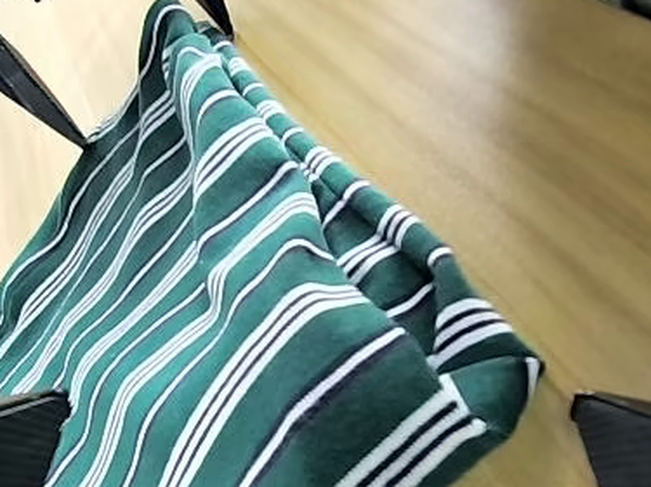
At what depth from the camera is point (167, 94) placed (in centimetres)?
22.3

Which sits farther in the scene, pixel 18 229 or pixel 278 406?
pixel 18 229

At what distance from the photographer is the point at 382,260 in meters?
0.13

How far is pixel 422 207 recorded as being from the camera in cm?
13.3

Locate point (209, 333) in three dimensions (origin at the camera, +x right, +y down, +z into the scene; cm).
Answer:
(-3.3, 2.5, 14.6)

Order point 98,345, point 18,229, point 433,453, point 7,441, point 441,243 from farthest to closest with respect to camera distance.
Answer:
point 18,229 > point 98,345 > point 441,243 > point 433,453 > point 7,441

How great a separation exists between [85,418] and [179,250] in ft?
0.22

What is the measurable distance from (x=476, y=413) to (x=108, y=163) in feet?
0.66

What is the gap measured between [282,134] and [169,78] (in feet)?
0.26

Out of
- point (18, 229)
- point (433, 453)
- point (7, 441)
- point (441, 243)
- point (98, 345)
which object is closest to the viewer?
point (7, 441)

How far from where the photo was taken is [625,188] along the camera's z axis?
10.8 centimetres

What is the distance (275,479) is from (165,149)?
14.8cm

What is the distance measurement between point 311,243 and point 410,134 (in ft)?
0.13

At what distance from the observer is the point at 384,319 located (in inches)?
4.24

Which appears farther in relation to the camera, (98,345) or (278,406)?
(98,345)

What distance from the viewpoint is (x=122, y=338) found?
0.592 feet

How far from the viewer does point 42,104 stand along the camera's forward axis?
23.3 cm

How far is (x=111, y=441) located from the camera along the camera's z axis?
0.16 m

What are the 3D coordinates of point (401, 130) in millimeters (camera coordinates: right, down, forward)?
(20, -29, 149)

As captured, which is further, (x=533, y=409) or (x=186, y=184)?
(x=186, y=184)

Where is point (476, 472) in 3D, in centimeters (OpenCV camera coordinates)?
(3.0, 4.5, 9.8)

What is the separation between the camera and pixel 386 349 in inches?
4.02

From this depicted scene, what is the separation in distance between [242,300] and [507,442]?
2.80 inches
